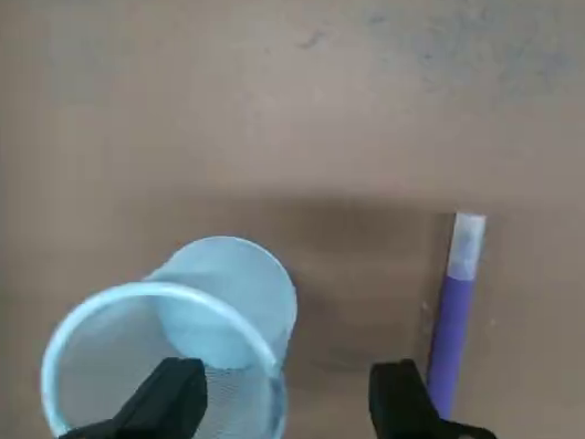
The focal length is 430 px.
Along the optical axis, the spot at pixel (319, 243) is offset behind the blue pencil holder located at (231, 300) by 8.5 centimetres.
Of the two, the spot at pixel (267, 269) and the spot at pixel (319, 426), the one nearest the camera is the spot at pixel (267, 269).
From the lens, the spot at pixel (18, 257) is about 25.6 centimetres away.
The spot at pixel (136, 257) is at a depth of 25.0 centimetres.
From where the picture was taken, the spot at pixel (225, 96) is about 23.1 centimetres away.
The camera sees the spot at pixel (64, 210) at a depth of 24.9 centimetres.
